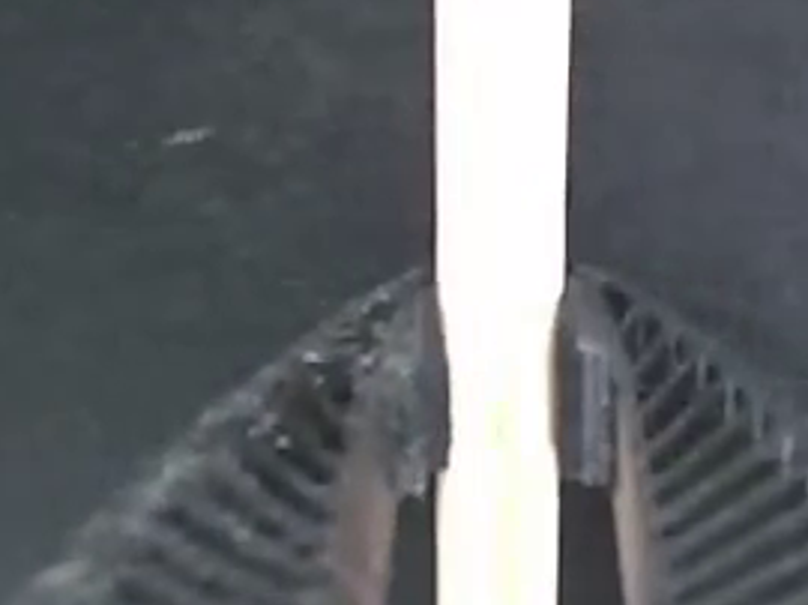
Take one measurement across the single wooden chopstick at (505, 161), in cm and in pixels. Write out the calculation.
True size: about 1.2 cm
Edge pixels: (435, 161), (567, 161)
Size in the image = 567 - 435 = 132 px
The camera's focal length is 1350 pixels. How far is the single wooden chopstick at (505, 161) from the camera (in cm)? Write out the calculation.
Depth = focal length * true size / size in the image = 1350 * 1.2 / 132 = 12.3 cm
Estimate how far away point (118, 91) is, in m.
0.122
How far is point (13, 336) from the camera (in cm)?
12.7
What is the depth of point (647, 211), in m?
0.123
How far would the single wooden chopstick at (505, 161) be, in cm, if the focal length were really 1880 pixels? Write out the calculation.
Depth = focal length * true size / size in the image = 1880 * 1.2 / 132 = 17.1 cm
